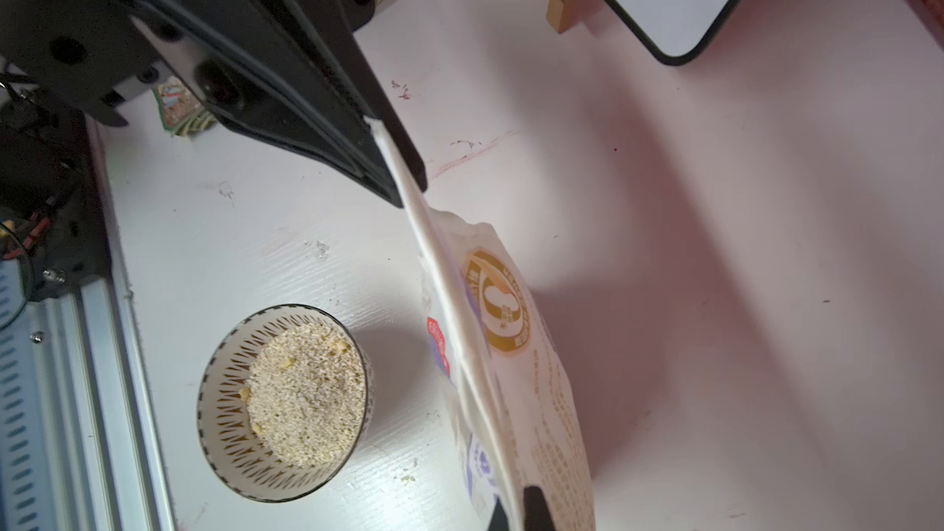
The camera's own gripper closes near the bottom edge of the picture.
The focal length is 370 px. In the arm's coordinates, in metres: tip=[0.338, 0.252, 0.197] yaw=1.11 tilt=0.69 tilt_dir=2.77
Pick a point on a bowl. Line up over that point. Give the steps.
Bowl: at (224, 397)
Spot straight below the gripper: (535, 431)
Offset right in the picture ~ -0.209 m
Offset up in the picture ~ 0.020 m
Picture right, in the arm's axes = (cos(yaw), sin(yaw)) = (cos(1.11), sin(1.11)) = (0.445, 0.896)
Picture up, in the arm's axes = (-sin(yaw), cos(yaw)) = (-0.896, 0.445)
Move = offset right * picture right + offset up * picture up = -0.209 * (0.445, 0.896) + 0.020 * (-0.896, 0.445) = (-0.111, -0.178) m
New position = tip + move = (0.338, 0.252) + (-0.111, -0.178) = (0.227, 0.074) m
Distance to move = sqrt((-0.111)**2 + (-0.178)**2) = 0.210 m
Lined up to begin with (within 0.02 m)? 0.210 >= 0.02, so no
